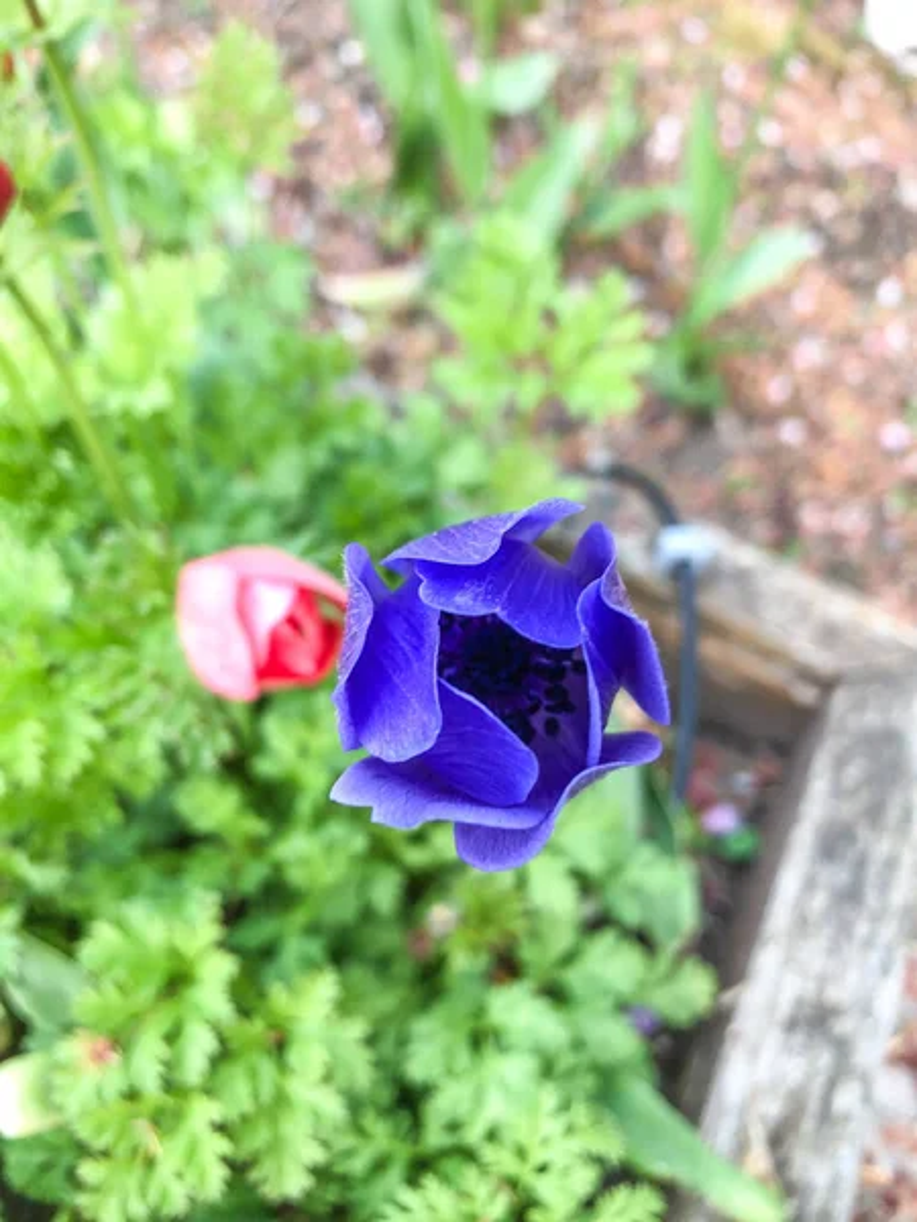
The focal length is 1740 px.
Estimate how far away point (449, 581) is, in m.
0.305
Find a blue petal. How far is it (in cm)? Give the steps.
Position in the image: (420, 797)
Edge pixels: (337, 783), (543, 817)
Apparent size = sqrt((543 - 337)^2 + (817 - 783)^2) = 209 px
Actual size ≈ 3.6 cm
Distance from the camera = focal length * actual size / apparent size = 1740 * 3.6 / 209 = 30.0 cm
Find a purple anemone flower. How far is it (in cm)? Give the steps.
Position in the image: (492, 683)
Edge pixels: (418, 825), (573, 504)
Apparent size = sqrt((573 - 418)^2 + (825 - 504)^2) = 356 px
Actual size ≈ 6.3 cm
Distance from the camera = focal length * actual size / apparent size = 1740 * 6.3 / 356 = 30.8 cm
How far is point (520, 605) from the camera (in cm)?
31.3
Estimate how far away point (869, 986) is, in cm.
41.8
